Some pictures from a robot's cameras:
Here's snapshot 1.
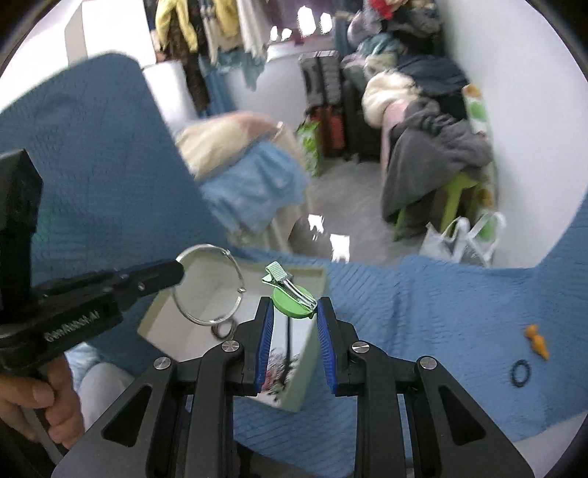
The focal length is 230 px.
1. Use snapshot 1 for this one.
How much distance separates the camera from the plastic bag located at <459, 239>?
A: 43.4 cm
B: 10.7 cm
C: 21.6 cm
A
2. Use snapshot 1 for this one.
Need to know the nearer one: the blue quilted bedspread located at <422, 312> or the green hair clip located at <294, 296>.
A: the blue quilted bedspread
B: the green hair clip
B
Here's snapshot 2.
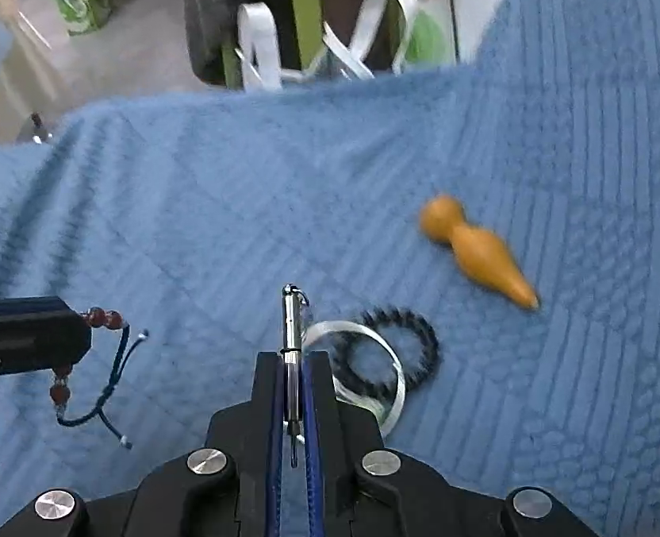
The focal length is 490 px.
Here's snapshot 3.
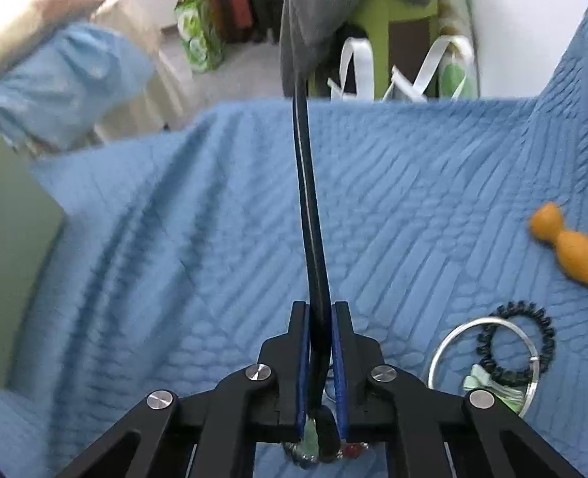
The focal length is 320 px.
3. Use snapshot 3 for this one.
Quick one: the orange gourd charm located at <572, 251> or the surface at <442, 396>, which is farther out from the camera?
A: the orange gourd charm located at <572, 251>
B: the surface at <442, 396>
A
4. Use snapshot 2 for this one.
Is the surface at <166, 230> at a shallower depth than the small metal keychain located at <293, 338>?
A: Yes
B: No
B
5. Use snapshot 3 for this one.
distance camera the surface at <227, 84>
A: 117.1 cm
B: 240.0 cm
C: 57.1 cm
A
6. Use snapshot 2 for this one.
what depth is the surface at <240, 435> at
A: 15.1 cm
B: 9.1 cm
B
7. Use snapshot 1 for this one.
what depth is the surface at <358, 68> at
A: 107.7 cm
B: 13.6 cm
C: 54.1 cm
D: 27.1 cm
A
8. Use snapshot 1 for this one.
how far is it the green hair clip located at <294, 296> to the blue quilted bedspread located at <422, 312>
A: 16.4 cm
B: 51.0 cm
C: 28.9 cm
C
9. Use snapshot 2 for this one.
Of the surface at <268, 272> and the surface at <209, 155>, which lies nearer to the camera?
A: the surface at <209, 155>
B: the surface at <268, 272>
B
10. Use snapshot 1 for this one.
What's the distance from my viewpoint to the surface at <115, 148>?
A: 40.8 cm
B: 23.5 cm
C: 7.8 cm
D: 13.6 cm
B
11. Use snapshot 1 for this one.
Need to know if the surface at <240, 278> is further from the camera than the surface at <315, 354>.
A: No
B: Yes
B
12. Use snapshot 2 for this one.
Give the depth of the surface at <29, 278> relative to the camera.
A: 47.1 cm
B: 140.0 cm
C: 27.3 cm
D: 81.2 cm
C
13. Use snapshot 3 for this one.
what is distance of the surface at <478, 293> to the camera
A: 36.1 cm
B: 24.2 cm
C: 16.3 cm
C
